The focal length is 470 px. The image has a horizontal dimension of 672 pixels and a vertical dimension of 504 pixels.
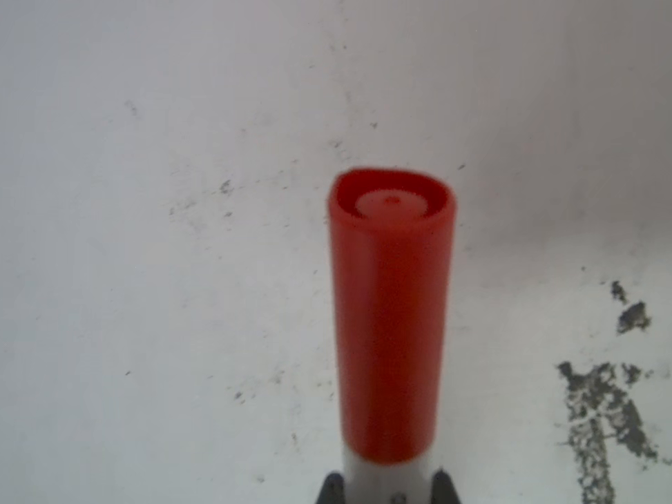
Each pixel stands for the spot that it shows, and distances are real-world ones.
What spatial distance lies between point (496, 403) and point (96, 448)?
0.547 feet

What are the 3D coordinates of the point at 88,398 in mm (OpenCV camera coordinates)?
(-102, 57, 212)

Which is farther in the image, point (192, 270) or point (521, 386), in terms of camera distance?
point (192, 270)

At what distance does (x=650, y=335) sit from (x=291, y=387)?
11.8 cm

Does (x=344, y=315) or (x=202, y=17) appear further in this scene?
(x=202, y=17)

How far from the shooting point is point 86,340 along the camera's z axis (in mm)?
211

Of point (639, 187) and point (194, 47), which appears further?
point (194, 47)

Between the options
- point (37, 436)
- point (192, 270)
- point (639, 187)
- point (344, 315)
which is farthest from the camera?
point (37, 436)

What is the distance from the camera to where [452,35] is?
0.145 m

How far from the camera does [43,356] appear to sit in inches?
8.71

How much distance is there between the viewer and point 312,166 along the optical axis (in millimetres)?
166

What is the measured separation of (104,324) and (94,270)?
2.2 centimetres

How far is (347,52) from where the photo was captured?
0.522 feet

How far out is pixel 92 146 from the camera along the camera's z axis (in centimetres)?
20.6

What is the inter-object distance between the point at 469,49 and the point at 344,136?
4.9 cm

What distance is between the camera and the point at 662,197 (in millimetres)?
123

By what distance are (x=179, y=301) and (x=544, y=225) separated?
0.454 feet

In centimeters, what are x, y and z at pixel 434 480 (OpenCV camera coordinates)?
(1.6, 3.4, 7.5)

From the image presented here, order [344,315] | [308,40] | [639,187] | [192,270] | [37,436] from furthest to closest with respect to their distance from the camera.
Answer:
[37,436] > [192,270] > [308,40] > [639,187] > [344,315]

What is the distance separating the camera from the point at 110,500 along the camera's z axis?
20.9 cm

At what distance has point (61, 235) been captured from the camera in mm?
215

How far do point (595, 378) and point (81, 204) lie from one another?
8.13 inches

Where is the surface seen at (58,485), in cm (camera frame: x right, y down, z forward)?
(-11.8, 9.3, 22.0)
